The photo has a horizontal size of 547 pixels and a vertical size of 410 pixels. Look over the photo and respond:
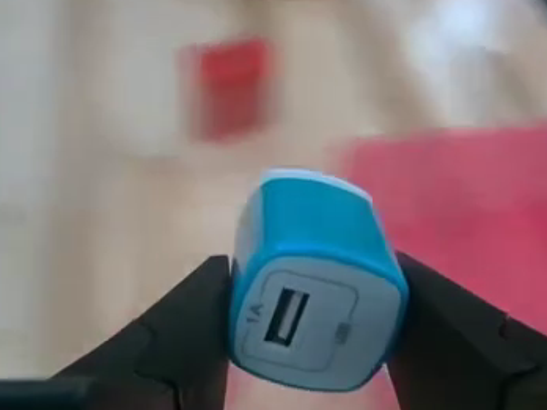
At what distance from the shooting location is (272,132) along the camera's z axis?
33.4 cm

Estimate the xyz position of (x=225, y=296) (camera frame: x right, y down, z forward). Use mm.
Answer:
(-8, 15, 87)

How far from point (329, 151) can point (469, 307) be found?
10.04 inches

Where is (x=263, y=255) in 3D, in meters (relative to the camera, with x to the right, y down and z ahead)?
(-0.002, 0.008, 0.080)

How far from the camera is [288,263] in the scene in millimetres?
79

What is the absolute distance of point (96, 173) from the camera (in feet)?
1.00

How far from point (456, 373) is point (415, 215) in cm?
23.7

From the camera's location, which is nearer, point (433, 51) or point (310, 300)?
point (310, 300)

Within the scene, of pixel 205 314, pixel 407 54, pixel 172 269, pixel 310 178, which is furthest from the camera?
pixel 407 54

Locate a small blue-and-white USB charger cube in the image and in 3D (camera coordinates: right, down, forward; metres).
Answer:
(315, 294), at (0.007, 0.014, 0.083)

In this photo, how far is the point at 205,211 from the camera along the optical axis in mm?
297

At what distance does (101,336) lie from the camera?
0.25 m

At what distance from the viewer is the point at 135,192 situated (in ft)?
0.98

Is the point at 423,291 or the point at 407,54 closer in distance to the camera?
the point at 423,291

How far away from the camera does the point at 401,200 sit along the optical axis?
0.28 m

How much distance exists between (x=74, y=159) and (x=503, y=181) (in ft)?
0.84

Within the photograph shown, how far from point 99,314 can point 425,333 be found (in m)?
0.21

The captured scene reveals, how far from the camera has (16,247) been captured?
0.898 ft
